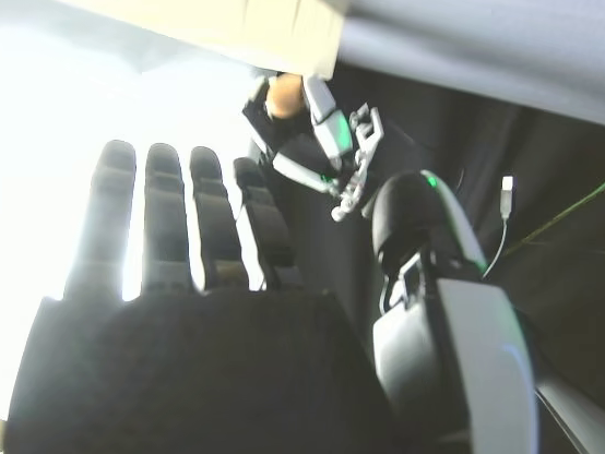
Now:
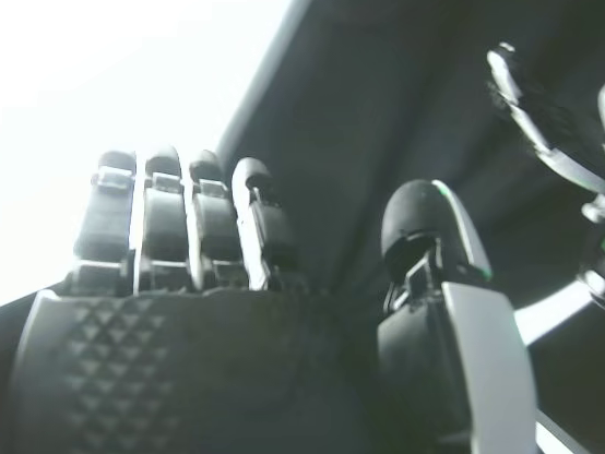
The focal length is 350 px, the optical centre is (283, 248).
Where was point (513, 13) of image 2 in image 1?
[411, 122]
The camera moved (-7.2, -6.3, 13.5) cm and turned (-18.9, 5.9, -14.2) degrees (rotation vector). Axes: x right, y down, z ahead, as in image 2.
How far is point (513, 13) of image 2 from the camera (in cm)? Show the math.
Same point in image 1: (411, 122)
Lens distortion: too large to triangulate
Estimated depth: about 52.3 cm
